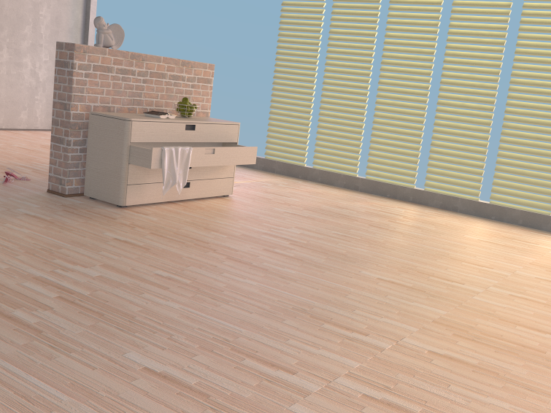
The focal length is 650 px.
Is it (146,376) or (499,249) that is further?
(499,249)

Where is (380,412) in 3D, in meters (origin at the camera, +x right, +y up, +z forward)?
(0.32, -0.63, 1.98)

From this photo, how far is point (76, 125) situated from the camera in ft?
14.9

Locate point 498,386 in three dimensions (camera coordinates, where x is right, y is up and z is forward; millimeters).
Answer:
(784, -634, 2254)

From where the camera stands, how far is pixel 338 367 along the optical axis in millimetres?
2274

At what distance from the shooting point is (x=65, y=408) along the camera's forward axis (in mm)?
1826

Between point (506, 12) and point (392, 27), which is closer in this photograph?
point (506, 12)

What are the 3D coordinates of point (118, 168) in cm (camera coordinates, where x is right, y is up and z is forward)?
(-105, 26, 441)

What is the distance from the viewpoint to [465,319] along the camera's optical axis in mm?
2924

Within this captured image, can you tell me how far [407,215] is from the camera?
5429 millimetres

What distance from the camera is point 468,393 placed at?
85.5 inches

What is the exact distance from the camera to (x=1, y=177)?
5.05 meters

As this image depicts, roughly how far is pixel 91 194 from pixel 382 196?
291cm

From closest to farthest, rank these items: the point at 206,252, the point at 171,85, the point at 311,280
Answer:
1. the point at 311,280
2. the point at 206,252
3. the point at 171,85

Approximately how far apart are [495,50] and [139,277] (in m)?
4.01

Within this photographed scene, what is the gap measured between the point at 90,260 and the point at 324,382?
1.54 m

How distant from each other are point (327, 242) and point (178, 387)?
2.23 metres

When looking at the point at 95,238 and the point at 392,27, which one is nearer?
the point at 95,238

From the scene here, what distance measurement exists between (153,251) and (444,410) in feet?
6.27

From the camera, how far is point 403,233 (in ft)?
15.4

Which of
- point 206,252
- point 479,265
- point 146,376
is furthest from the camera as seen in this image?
point 479,265

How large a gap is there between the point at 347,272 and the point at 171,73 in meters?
2.50

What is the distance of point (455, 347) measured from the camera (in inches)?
101
